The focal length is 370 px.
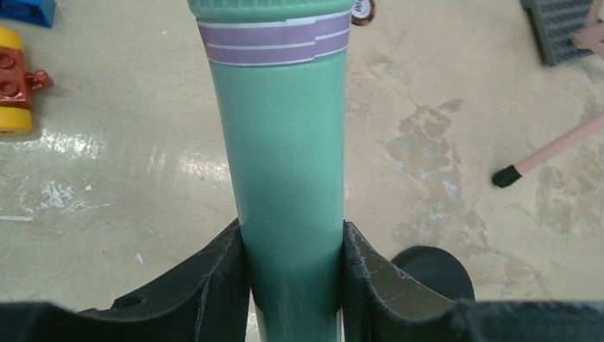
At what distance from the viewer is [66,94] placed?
0.833ft

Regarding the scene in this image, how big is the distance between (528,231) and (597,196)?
6.02 inches

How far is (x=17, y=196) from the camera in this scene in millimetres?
240

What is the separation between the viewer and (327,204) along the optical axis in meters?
0.104

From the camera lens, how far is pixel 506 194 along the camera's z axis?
41.5 centimetres

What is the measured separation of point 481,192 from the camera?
400 mm

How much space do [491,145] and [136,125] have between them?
36.3cm

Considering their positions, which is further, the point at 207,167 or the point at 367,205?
the point at 367,205

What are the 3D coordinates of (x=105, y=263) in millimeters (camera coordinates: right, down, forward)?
(-133, 63, 257)

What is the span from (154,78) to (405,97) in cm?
23.1

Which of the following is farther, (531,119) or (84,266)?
(531,119)

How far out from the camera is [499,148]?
1.365 feet

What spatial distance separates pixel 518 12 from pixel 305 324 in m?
0.491

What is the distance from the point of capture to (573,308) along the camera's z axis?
0.033m

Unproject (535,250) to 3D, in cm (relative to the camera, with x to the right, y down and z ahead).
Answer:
(27.7, 9.5, 42.7)

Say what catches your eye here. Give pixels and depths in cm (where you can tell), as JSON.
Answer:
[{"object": "poker chip", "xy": [362, 4]}, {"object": "mint-green toy microphone", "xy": [286, 167], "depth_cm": 9.4}, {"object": "tan table", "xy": [428, 142], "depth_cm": 37.5}]

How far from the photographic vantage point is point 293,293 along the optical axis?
0.116m
